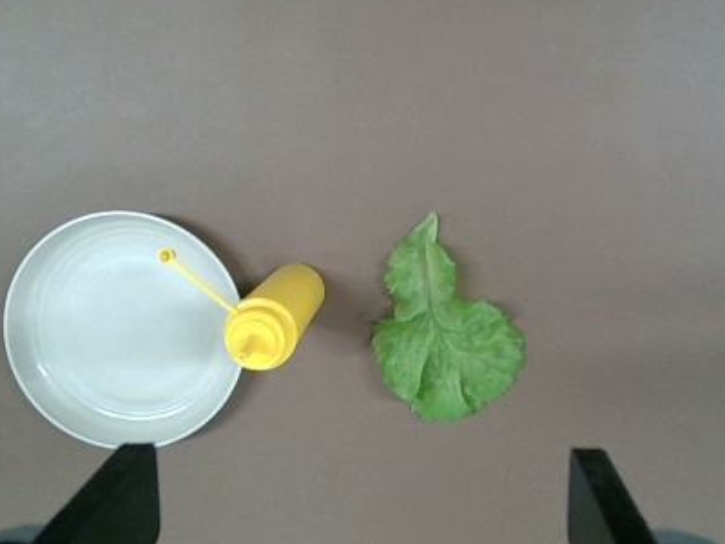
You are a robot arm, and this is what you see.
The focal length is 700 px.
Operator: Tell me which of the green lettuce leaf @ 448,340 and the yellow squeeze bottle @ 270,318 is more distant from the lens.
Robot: the green lettuce leaf
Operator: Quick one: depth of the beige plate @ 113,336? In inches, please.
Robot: about 24.1 inches
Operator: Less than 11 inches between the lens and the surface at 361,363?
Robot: no
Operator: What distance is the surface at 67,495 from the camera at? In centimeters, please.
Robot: about 64.7 centimeters
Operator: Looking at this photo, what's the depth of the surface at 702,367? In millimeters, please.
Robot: about 578 millimeters
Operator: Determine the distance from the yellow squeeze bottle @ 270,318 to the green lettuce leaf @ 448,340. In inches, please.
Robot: about 7.3 inches
